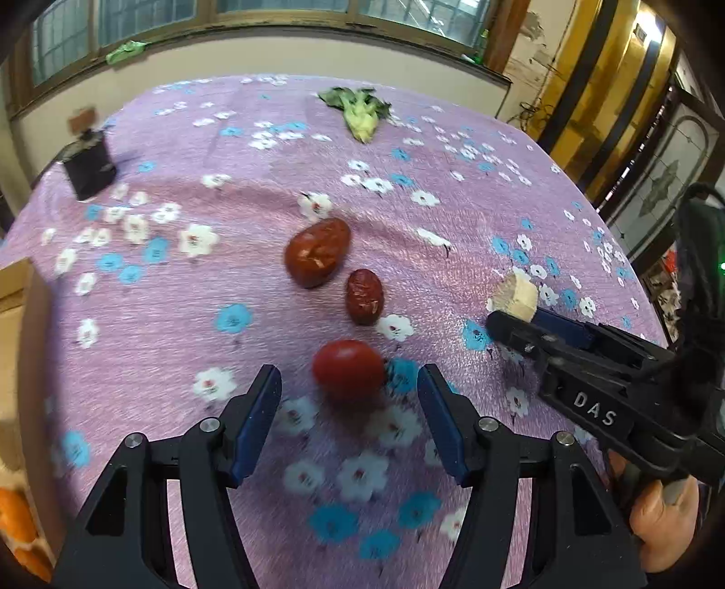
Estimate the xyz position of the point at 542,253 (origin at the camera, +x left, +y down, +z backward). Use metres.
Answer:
(-0.196, -0.044, -0.232)

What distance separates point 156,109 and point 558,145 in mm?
1532

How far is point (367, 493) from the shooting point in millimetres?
106

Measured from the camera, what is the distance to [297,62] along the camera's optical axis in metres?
0.817

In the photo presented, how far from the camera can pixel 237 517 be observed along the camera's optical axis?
8.9 centimetres

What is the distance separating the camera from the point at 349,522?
9.7 cm

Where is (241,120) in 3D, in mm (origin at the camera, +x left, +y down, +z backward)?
(134, -220, -280)

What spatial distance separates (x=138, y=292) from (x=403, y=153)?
0.942 feet

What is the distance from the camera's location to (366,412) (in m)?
0.129

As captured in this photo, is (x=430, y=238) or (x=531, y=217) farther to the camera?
(x=531, y=217)

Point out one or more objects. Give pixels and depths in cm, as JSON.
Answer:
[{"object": "red cherry tomato", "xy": [347, 368], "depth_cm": 11.7}, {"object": "small wrinkled red date", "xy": [364, 297], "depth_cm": 14.6}]

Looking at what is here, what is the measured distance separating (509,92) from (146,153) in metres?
1.485

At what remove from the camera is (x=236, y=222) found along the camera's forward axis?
17.3cm

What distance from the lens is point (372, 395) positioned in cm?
13.4

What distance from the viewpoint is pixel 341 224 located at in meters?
0.163

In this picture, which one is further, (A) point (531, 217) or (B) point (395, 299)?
(A) point (531, 217)

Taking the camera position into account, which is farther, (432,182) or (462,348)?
(432,182)

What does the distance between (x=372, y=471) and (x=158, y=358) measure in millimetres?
124
